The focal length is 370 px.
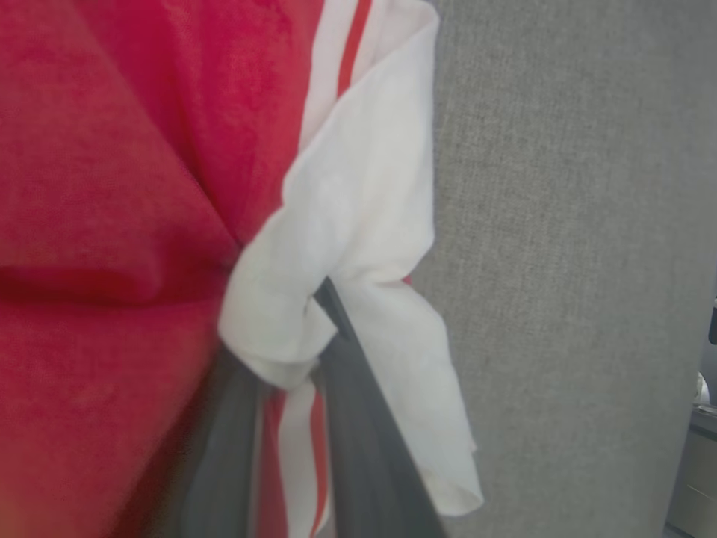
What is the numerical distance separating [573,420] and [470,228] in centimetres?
8.5

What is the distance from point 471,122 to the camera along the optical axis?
0.12 meters

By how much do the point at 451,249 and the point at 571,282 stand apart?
0.05m

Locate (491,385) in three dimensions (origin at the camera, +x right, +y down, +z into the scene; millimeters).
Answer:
(44, 39, 130)

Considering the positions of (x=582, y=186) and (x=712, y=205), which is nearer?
(x=582, y=186)

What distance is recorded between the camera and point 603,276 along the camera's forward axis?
147 millimetres

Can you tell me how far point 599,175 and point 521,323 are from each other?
0.208 ft

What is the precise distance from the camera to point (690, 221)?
0.17 m

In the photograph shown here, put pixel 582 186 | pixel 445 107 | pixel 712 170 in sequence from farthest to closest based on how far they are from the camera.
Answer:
pixel 712 170
pixel 582 186
pixel 445 107

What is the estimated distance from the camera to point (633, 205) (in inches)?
5.97

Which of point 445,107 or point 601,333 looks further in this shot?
point 601,333

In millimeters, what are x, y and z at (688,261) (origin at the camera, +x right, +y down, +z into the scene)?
(139, -3, 166)

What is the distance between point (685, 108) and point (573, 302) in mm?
101

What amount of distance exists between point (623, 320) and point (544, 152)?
74 mm

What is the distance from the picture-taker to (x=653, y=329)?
6.30 inches

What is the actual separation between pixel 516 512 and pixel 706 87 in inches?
7.58

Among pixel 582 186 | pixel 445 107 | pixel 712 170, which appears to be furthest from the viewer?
pixel 712 170

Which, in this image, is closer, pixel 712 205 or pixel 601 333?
pixel 601 333

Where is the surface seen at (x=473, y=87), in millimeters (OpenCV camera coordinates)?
(38, -60, 123)

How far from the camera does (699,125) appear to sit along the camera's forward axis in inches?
6.51

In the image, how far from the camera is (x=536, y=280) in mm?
135

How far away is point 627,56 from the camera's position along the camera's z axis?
0.484ft

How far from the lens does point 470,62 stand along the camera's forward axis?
0.402 ft
